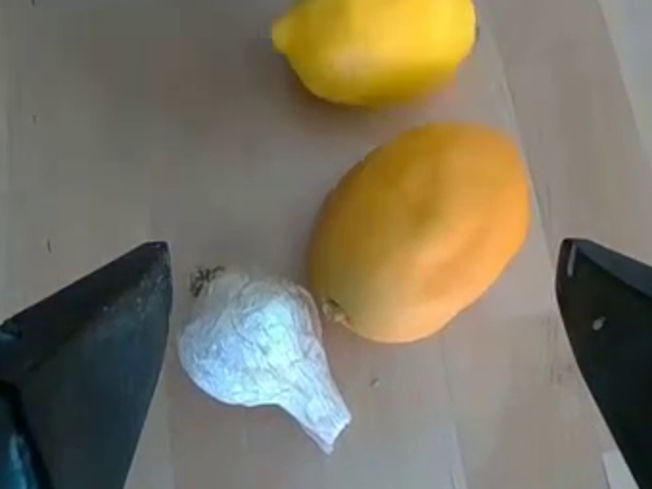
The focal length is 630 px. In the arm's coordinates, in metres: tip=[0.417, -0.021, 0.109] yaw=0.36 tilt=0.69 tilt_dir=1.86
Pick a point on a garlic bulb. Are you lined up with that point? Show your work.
Garlic bulb: at (256, 351)
Spot straight below the gripper: (320, 317)
Offset right in the picture ≈ -0.019 m
Offset up in the picture ≈ -0.011 m
Picture right, in the arm's axes = (cos(yaw), sin(yaw)) = (cos(0.36), sin(0.36)) = (0.936, 0.352)
Picture up, in the arm's axes = (-sin(yaw), cos(yaw)) = (-0.352, 0.936)
Move = offset right × picture right + offset up × picture up = -0.019 × (0.936, 0.352) + (-0.011) × (-0.352, 0.936) = (-0.014, -0.017) m
New position = tip + move = (0.417, -0.021) + (-0.014, -0.017) = (0.403, -0.038) m
Distance to move = √((-0.014)² + (-0.017)²) = 0.022 m
Lined up (within 0.02 m)? 0.022 ≥ 0.02, so no
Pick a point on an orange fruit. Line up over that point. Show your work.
Orange fruit: at (424, 231)
Spot straight below the gripper: (320, 317)
Offset right in the picture ≈ 0.026 m
Offset up in the picture ≈ 0.021 m
Picture right, in the arm's axes = (cos(yaw), sin(yaw)) = (cos(0.36), sin(0.36)) = (0.936, 0.352)
Picture up, in the arm's axes = (-sin(yaw), cos(yaw)) = (-0.352, 0.936)
Move = offset right × picture right + offset up × picture up = 0.026 × (0.936, 0.352) + 0.021 × (-0.352, 0.936) = (0.017, 0.029) m
New position = tip + move = (0.417, -0.021) + (0.017, 0.029) = (0.434, 0.008) m
Distance to move = √(0.017² + 0.029²) = 0.034 m
Already lined up (within 0.02 m)? 0.034 ≥ 0.02, so no
